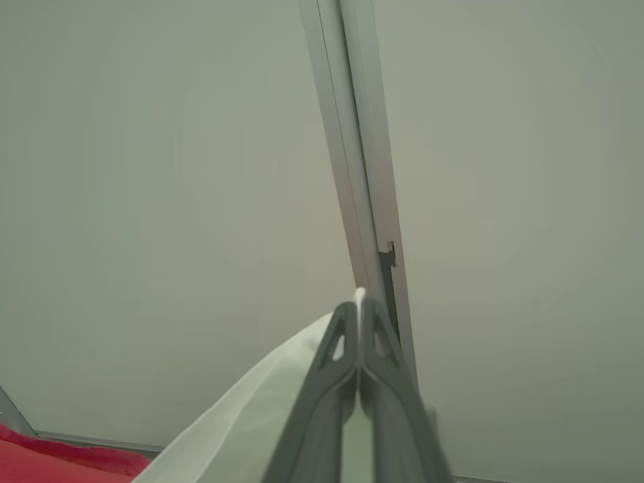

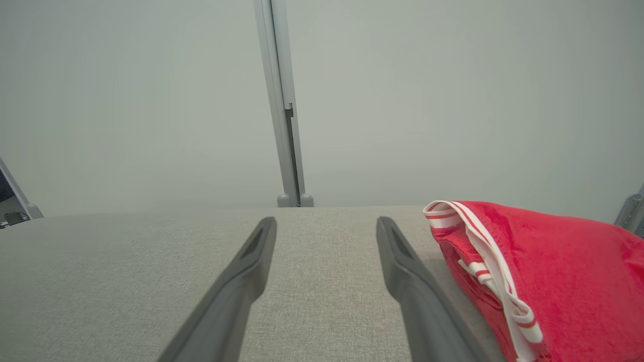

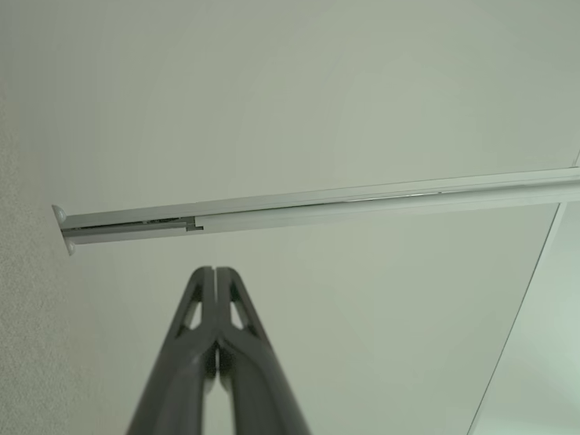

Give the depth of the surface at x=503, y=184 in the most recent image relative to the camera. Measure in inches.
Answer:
34.1
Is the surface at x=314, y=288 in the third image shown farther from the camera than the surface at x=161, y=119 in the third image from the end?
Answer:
yes
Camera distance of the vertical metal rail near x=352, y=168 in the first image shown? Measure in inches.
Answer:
17.5
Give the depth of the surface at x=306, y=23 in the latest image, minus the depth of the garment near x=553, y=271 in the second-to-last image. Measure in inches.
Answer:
18.1
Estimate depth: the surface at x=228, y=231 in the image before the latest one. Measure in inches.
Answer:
14.6
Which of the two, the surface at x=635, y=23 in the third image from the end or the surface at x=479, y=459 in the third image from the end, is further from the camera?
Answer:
surface at x=479, y=459 in the third image from the end
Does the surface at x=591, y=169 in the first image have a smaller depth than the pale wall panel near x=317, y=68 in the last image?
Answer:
yes
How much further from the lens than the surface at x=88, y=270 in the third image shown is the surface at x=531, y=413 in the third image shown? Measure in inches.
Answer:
20.0
